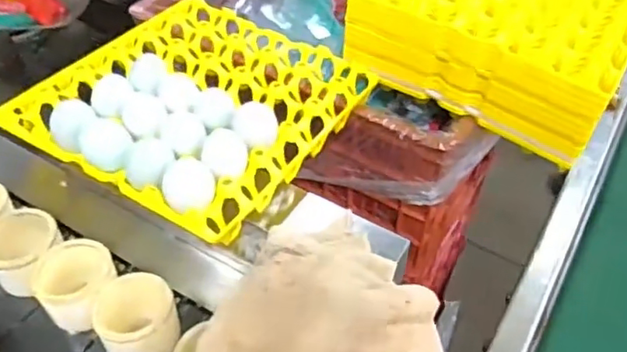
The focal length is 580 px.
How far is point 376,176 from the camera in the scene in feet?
2.297

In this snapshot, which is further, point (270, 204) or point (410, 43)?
point (410, 43)

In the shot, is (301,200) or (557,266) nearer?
(301,200)

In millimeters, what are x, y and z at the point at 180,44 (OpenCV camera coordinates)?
(-155, -154, 697)

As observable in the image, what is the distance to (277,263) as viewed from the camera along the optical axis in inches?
16.68

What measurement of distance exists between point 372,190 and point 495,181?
76.4 cm

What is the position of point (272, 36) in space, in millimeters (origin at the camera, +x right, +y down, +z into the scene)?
(-49, -171, 719)

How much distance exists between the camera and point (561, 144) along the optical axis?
57.9cm

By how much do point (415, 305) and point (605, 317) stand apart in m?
0.501

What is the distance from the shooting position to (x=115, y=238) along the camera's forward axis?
2.109ft

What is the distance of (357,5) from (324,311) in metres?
0.370

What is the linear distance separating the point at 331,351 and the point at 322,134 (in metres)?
0.277

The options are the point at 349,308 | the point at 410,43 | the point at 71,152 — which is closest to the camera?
the point at 349,308

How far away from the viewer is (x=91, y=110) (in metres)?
0.580

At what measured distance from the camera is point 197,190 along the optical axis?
0.522 meters

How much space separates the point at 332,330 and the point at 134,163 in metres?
0.249

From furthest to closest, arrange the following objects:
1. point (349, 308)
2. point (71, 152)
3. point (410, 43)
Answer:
point (410, 43), point (71, 152), point (349, 308)

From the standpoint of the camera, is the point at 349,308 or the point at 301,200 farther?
the point at 301,200

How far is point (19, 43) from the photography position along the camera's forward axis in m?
1.997

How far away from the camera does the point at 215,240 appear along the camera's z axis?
0.504 metres

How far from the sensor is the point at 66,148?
21.56 inches

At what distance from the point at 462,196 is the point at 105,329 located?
1.880ft

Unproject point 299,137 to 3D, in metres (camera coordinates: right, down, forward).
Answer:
(-0.013, -0.039, 0.595)
